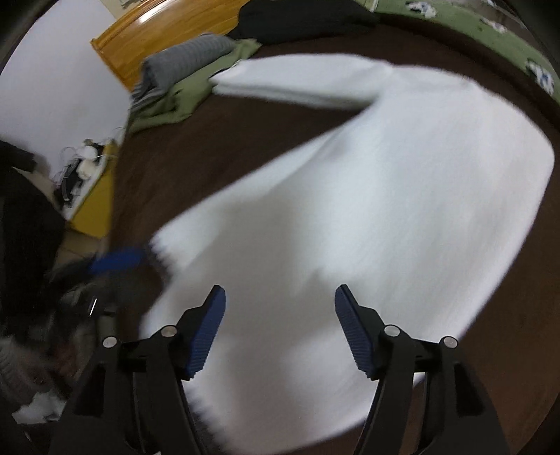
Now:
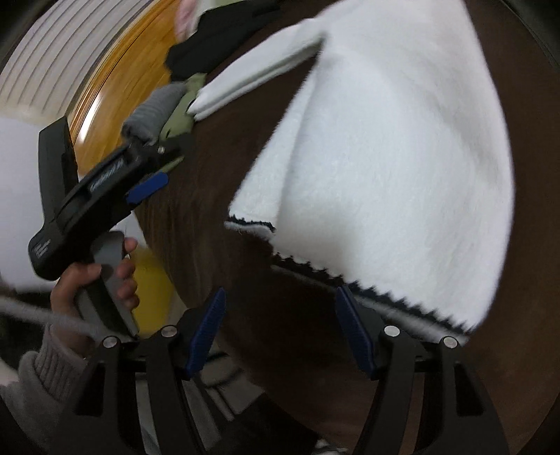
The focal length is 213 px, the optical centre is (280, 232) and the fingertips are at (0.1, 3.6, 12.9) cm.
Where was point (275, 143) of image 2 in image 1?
[234, 191]
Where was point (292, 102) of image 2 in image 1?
[287, 153]
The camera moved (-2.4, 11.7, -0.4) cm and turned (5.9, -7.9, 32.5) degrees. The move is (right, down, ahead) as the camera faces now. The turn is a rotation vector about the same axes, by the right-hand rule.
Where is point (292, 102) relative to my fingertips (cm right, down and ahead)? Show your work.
Match in image 1: (287, 153)
Lens distortion: too large to triangulate
Depth: about 26.0 cm
Right of the camera: about 1.7 cm
Down from the camera: about -18.4 cm
Offset = (right, down, depth) - fingertips = (1.7, -18.4, 26.0) - (0.1, 3.6, 12.9) = (1.6, -22.0, 13.1) cm
Between the fingers? no
